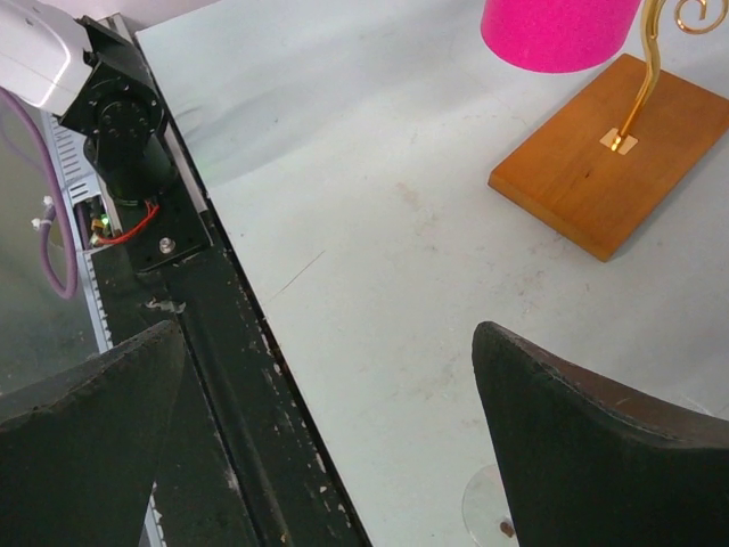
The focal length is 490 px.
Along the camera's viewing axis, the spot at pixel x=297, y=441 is 351 millimeters out.
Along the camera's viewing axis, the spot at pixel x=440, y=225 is 440 millimeters out.
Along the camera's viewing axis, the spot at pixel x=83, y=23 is 354 millimeters out.
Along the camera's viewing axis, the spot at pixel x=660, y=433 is 70 millimeters out.
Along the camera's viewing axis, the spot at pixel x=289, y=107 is 519 millimeters out.
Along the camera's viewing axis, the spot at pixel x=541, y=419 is 102 millimeters out.
